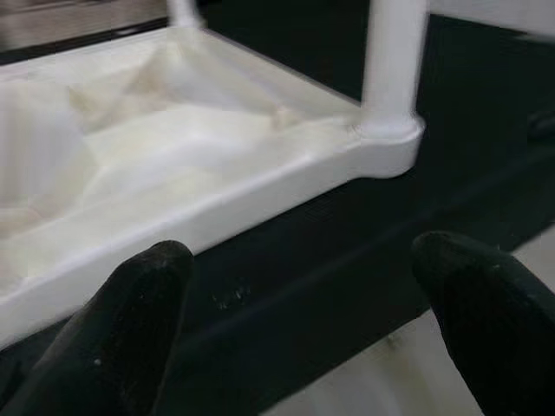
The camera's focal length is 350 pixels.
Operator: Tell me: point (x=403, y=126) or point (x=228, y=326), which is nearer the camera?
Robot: point (x=228, y=326)
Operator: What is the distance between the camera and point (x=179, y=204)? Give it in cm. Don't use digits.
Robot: twenty-two centimetres
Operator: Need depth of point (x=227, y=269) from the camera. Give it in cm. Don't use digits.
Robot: twenty-two centimetres
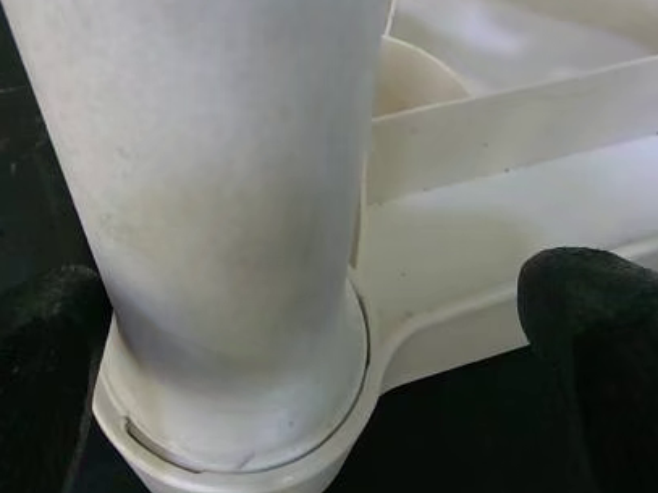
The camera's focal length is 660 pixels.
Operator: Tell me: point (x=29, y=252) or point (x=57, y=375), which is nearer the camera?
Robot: point (x=57, y=375)
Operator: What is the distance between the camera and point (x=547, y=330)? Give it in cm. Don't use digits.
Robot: nine centimetres
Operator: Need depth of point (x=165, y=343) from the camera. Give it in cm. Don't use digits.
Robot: nine centimetres
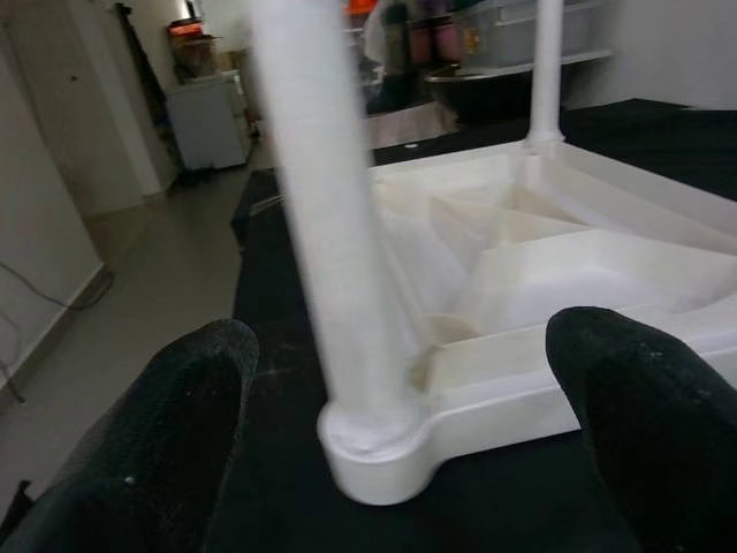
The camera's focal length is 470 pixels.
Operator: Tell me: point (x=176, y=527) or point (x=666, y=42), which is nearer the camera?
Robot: point (x=176, y=527)
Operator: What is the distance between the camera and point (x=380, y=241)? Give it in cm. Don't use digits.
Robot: eighteen centimetres
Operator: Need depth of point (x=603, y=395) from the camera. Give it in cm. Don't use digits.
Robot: eight centimetres
